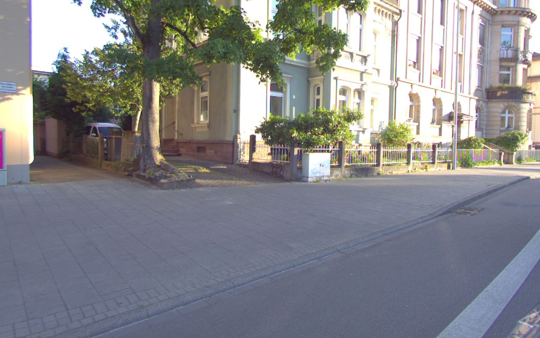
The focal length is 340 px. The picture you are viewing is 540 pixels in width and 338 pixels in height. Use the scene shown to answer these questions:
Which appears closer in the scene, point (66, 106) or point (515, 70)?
point (66, 106)

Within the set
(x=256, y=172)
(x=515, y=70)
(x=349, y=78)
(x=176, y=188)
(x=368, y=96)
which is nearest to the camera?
(x=176, y=188)

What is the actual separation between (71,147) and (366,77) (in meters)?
16.3

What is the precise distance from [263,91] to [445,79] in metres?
18.4

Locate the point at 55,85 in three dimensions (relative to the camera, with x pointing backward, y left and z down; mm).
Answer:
(-18149, 11798, -4397)

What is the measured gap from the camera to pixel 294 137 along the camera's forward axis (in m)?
11.7

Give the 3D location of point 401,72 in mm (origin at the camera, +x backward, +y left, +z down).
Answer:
(-22864, -8674, -6155)

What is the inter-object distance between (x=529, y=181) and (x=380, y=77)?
30.6 ft

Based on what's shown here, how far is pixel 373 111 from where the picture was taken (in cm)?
2169

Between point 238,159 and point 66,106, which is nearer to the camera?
point 238,159

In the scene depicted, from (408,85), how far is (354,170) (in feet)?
40.9

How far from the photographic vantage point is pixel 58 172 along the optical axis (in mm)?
11230

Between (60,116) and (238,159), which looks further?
(60,116)

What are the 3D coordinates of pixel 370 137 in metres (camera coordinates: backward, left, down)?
(-18.69, -5.35, -1.63)

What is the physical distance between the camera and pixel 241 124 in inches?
567

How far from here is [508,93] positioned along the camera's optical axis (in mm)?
32396

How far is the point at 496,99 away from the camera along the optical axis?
1287 inches

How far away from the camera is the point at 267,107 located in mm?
15517

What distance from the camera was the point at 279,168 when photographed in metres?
12.3

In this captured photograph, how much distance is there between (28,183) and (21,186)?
63cm

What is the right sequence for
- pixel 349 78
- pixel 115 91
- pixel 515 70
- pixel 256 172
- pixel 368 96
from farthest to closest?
pixel 515 70 → pixel 368 96 → pixel 349 78 → pixel 115 91 → pixel 256 172

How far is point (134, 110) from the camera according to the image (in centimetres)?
1243

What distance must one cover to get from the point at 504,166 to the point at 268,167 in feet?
56.2
